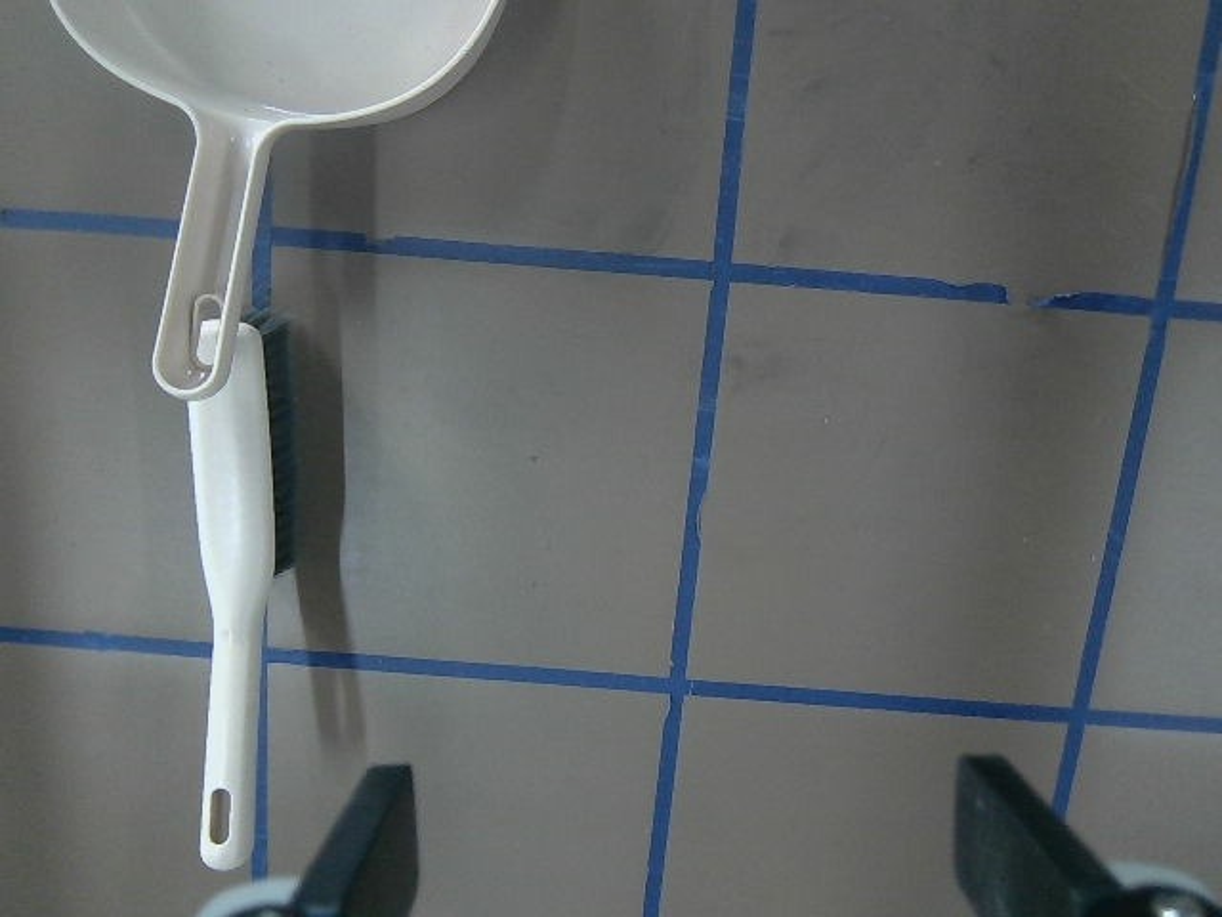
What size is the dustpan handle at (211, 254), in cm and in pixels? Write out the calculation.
Actual size ≈ 12.8 cm
Edge pixels: (188, 397), (234, 122)
Size in pixels = √((234 - 188)² + (397 - 122)²) = 279 px
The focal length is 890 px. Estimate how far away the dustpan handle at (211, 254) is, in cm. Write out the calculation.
Distance from the camera = focal length × actual size / size in pixels = 890 × 12.8 / 279 = 40.8 cm
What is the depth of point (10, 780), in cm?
53.7
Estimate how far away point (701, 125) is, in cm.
46.2
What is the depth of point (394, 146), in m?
0.47
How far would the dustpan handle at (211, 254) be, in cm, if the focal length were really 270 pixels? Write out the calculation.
Distance from the camera = focal length × actual size / size in pixels = 270 × 12.8 / 279 = 12.4 cm
